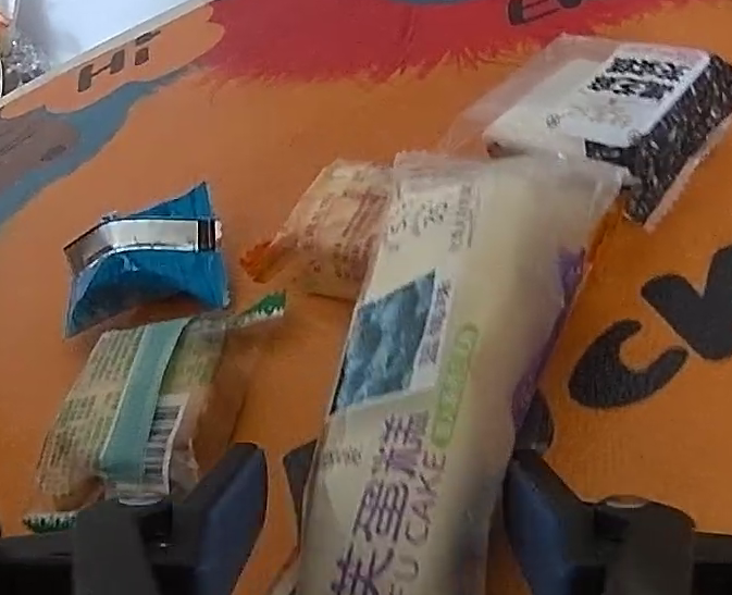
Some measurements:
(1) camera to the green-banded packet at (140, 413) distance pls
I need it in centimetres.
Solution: 20
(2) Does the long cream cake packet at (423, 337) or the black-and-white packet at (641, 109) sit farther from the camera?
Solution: black-and-white packet
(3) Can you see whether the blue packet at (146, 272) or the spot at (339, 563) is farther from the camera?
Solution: blue packet at (146, 272)
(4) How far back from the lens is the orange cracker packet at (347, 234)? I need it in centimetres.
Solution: 22
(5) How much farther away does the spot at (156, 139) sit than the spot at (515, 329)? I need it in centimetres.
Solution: 22
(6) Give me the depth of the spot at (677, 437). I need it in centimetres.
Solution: 17
